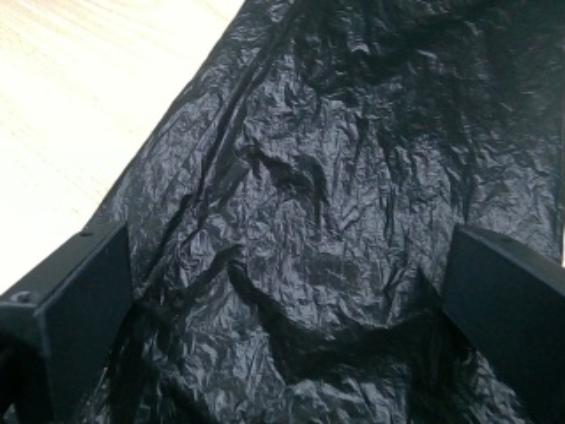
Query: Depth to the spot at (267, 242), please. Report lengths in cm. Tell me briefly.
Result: Roughly 11 centimetres.
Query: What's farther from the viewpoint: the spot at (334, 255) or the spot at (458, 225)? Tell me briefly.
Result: The spot at (334, 255) is deeper.
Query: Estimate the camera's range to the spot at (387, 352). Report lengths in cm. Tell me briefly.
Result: It's 10 centimetres away.
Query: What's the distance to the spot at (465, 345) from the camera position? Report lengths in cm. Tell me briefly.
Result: Maybe 9 centimetres.
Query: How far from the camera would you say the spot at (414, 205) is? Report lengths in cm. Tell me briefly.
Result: It's 12 centimetres away.
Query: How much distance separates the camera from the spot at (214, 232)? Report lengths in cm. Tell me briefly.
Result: 11 centimetres, roughly.
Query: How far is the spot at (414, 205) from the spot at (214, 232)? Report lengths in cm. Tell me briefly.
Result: Looks like 6 centimetres.
